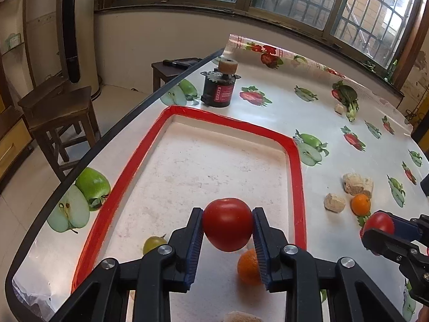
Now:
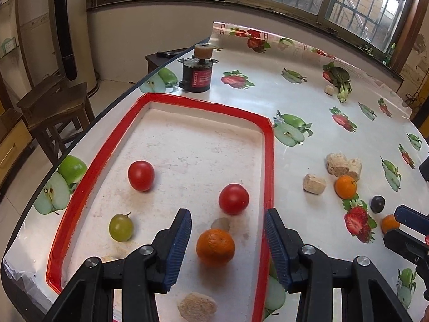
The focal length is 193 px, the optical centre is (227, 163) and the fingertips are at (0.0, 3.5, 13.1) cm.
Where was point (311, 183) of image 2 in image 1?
[333, 202]
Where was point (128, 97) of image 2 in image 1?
[149, 108]
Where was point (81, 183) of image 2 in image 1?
[107, 201]
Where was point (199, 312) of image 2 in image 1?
out of view
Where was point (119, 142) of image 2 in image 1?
[144, 156]
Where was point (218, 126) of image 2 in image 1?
[243, 143]
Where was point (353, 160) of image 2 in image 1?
[366, 180]
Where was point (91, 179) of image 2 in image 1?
[117, 197]
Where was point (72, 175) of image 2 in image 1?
[92, 189]
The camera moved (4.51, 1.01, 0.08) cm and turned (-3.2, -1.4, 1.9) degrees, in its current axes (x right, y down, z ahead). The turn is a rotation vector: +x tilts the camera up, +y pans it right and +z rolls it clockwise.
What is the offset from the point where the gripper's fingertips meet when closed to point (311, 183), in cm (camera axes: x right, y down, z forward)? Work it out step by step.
Match in image 1: (333, 202)
Lens distortion: too large to triangulate
Depth by eye ≈ 23.4 cm
Right of the camera ≈ 11.0 cm
Down from the camera ≈ 2.6 cm
From the fingertips = (right, down, depth) − fingertips = (11.0, 2.6, 23.4) − (0.0, 3.5, 13.1) = (11.0, -0.9, 10.3) cm
If I closed now, would that point be between the fingertips? no
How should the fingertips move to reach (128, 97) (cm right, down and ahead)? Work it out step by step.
Match in image 1: (149, 108)
Lens distortion: too large to triangulate
Depth by eye ≈ 27.7 cm
Right of the camera ≈ -16.4 cm
Down from the camera ≈ -11.0 cm
From the fingertips = (right, down, depth) − fingertips = (-16.4, -11.0, 27.7) − (0.0, 3.5, 13.1) = (-16.4, -14.5, 14.6) cm
If I closed now, would that point be between the fingertips? no
